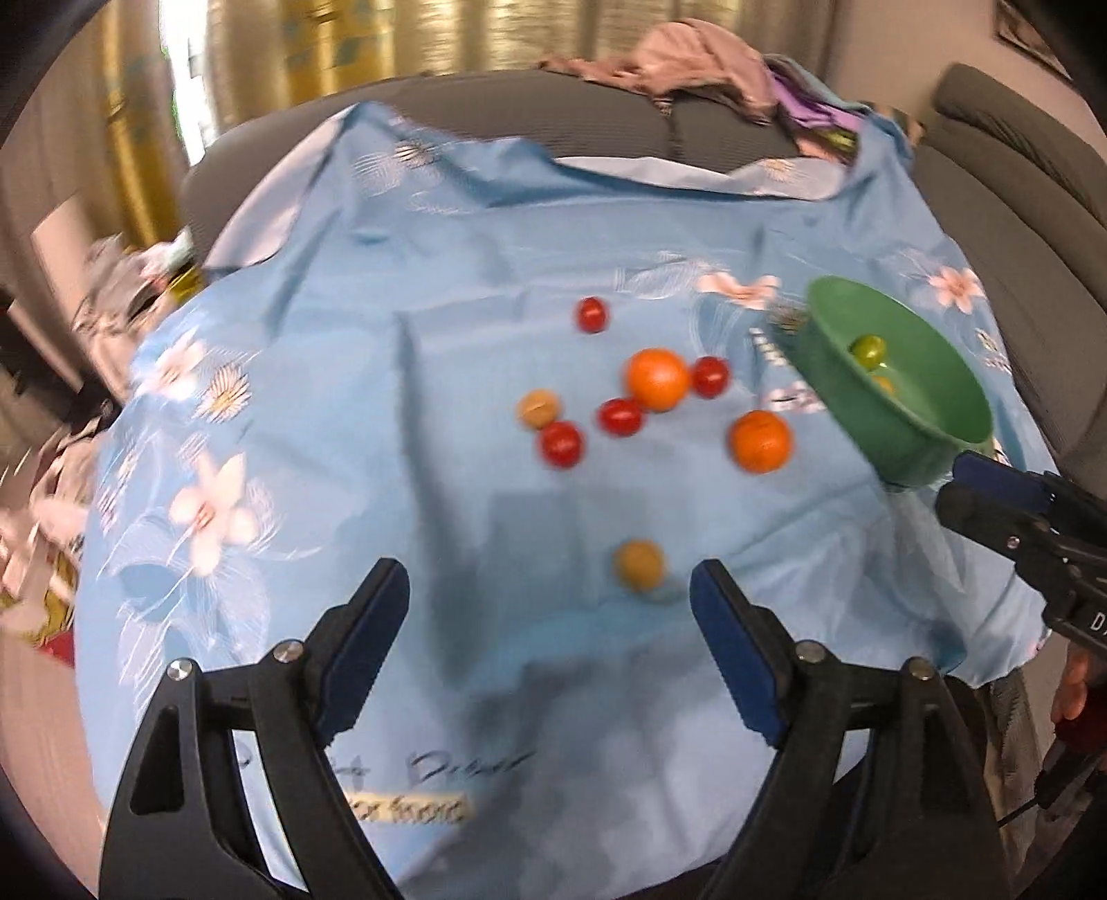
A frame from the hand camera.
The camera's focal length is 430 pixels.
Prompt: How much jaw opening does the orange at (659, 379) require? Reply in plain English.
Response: I'd estimate 44 mm.

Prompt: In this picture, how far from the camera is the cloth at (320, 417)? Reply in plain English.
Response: The cloth at (320, 417) sits about 266 mm away.

